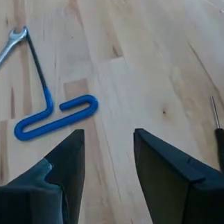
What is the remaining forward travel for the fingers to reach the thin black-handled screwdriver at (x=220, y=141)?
4 inches
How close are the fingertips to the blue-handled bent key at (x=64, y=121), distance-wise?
6 inches
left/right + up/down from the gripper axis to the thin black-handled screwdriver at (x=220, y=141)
5 inches right / 3 inches down
